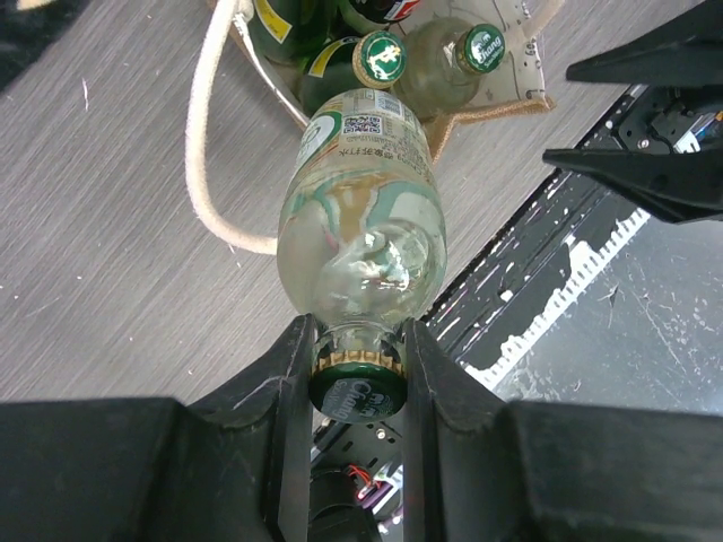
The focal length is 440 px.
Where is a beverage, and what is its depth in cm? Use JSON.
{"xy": [363, 245], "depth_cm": 13.6}
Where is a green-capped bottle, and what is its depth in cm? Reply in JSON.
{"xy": [287, 28], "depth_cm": 29.0}
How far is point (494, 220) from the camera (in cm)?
48.0
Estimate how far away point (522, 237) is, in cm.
49.4
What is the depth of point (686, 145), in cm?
50.0
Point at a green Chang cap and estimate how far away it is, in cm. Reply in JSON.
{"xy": [380, 53], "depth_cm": 23.1}
